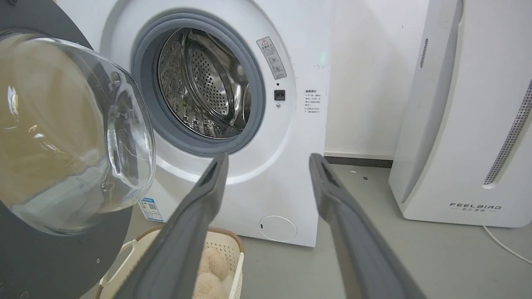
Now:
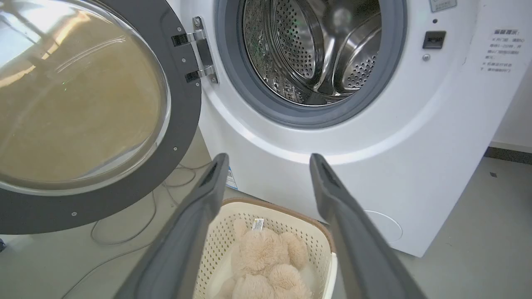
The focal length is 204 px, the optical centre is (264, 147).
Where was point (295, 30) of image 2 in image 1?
[209, 77]
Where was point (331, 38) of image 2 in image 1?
[237, 85]
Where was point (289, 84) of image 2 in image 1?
[208, 121]
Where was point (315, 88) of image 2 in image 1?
[231, 122]
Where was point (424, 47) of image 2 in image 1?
[275, 99]
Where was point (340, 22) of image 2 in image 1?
[243, 73]
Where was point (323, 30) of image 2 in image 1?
[230, 79]
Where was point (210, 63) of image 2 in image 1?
[128, 106]
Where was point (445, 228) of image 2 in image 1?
hidden
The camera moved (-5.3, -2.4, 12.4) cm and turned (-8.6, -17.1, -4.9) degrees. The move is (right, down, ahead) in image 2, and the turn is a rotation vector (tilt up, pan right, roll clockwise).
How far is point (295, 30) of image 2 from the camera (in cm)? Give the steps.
Same point in image 1: (209, 77)
Lens distortion: small
Corrected for the turn = (209, 77) rotated by (8.6, 17.1, 4.9) degrees = (277, 41)
Shift in x = 277 − 295 = -18 px
Pixels from centre = 277 − 264 = 13 px
Depth = (focal length × move right − pixels from centre × move ahead) ÷ shift = (204 × (-5.3) − 13 × 12.4) ÷ (-18) = (-1081.2 − 161.2) ÷ (-18) = -1242.4 ÷ (-18) = 69.0 cm
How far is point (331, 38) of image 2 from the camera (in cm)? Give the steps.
Same point in image 1: (237, 85)
Lens distortion: small
Corrected for the turn = (237, 85) rotated by (8.6, 17.1, 4.9) degrees = (306, 49)
Shift in x = 306 − 331 = -25 px
Pixels from centre = 306 − 264 = 42 px
Depth = (focal length × move right − pixels from centre × move ahead) ÷ shift = (204 × (-5.3) − 42 × 12.4) ÷ (-25) = (-1081.2 − 520.8) ÷ (-25) = -1602 ÷ (-25) = 64.1 cm
